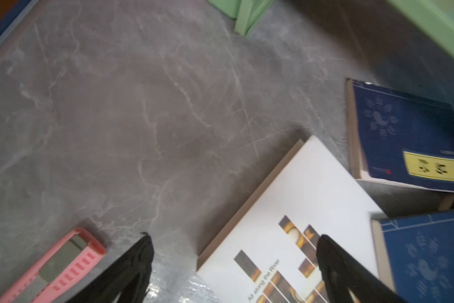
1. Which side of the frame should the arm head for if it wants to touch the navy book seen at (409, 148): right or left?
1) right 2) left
1
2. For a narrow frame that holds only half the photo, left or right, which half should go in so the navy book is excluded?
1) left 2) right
1
